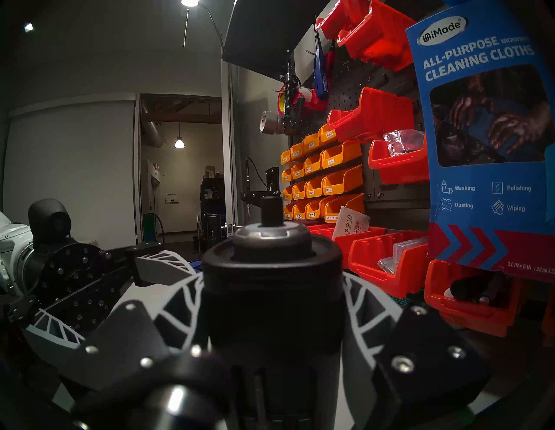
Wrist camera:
Question: Identify the one closer to the camera: point 175,16 or point 259,315.
Answer: point 259,315

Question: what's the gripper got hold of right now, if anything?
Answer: a black cylindrical object

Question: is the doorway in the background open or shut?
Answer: open

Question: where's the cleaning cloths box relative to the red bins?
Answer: The cleaning cloths box is in front of some of the red bins, on the right side.

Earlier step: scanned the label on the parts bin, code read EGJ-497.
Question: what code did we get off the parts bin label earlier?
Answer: The code read from the parts bin label was EGJ-497.

Question: What is the distance between point 155,71 and the spot seen at 271,209, measured point to point? (in cm)
Answer: approx. 290.2cm

Question: does point 98,182 sit closer to the lens than the spot seen at 271,209 does
Answer: no

